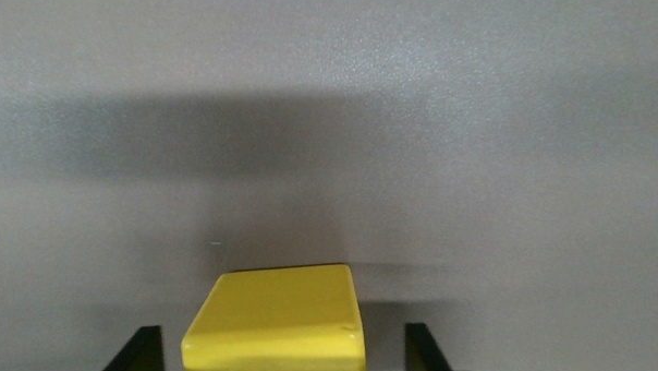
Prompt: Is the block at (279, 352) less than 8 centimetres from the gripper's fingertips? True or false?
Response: True.

